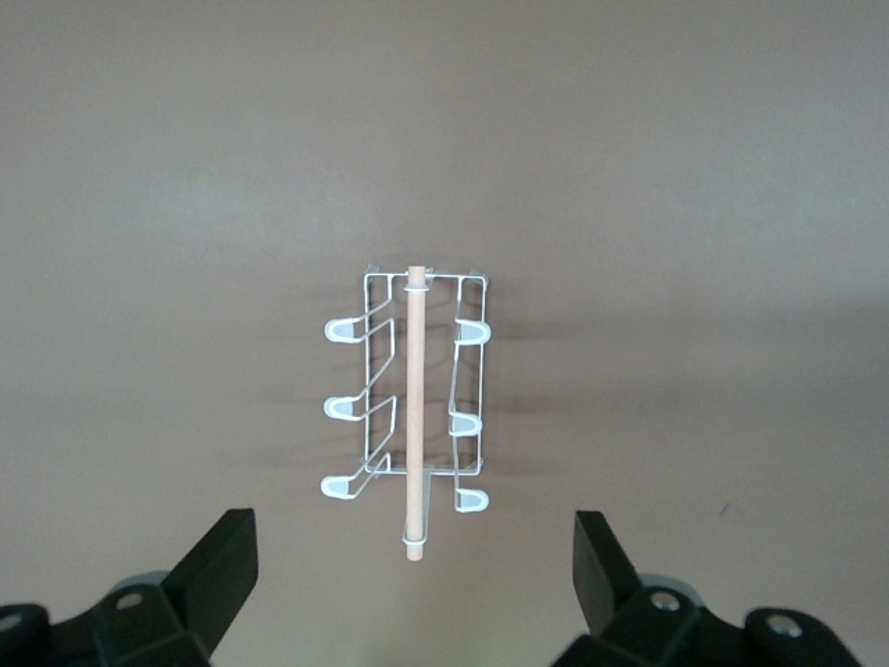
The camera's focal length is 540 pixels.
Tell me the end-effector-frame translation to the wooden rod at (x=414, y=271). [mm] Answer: left: 17 mm; up: 92 mm; forward: 268 mm
